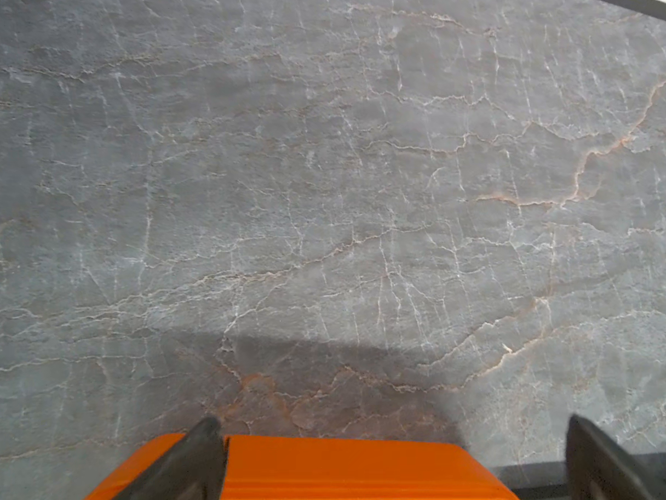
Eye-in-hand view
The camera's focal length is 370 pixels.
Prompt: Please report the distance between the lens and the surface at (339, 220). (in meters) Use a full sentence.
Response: From the viewpoint of this photo, the surface at (339, 220) is 0.220 meters away.

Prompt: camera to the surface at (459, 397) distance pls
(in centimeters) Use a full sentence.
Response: The distance from the camera to the surface at (459, 397) is 21.3 centimeters.

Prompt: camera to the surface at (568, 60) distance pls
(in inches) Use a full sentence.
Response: The camera sees the surface at (568, 60) at a depth of 9.7 inches.

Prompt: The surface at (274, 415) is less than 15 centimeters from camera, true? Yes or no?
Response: No

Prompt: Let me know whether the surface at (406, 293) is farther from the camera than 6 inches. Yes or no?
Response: Yes

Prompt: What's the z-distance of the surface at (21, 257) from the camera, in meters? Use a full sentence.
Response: From the viewpoint of this photo, the surface at (21, 257) is 0.206 meters away.

